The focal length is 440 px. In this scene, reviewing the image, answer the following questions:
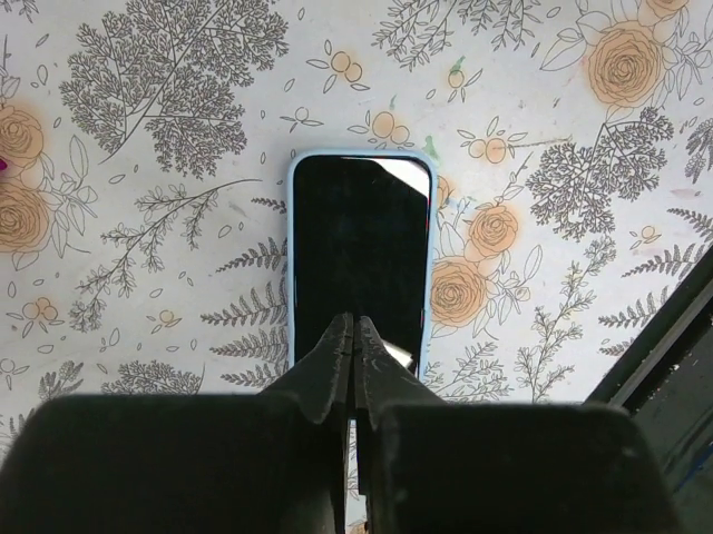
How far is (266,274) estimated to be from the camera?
237mm

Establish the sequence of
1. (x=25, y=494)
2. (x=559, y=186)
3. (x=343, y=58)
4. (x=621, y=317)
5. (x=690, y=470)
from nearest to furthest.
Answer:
(x=25, y=494), (x=343, y=58), (x=559, y=186), (x=621, y=317), (x=690, y=470)

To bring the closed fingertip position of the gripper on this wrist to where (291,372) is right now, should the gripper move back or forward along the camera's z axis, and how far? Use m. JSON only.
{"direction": "back", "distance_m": 0.055}

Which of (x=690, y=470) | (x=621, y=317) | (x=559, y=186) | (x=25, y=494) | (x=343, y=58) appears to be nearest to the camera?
(x=25, y=494)

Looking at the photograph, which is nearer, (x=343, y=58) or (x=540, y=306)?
(x=343, y=58)

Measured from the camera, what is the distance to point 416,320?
235 millimetres

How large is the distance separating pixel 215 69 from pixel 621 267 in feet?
0.802

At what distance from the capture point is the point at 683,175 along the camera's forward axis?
0.779 feet

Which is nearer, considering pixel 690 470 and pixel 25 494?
pixel 25 494

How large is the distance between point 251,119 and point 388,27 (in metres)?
0.081

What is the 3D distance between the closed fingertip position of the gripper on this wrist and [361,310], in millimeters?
83

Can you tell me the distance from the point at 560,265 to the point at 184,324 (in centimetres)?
21.4

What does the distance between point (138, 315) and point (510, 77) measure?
0.770ft

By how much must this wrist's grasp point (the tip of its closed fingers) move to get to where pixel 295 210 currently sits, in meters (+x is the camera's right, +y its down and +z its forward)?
(-0.029, -0.050, 0.070)

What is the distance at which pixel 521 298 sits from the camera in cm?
24.9

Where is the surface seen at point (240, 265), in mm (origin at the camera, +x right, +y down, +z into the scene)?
(-64, -3, 235)

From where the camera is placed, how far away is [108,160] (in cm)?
21.8

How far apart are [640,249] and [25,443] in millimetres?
285

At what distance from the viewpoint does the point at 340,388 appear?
0.278ft

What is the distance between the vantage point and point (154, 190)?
0.223 m

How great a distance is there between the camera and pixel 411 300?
0.231 metres

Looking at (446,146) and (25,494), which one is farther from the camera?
(446,146)

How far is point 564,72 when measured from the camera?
0.221m

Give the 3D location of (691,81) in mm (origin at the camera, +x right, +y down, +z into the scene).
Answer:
(175, -100, 226)

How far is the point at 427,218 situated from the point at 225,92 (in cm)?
11.9

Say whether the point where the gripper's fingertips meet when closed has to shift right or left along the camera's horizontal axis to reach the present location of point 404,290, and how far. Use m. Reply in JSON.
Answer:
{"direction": "right", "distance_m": 0.027}

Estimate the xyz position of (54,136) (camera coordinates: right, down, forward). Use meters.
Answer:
(-0.151, -0.067, 0.214)
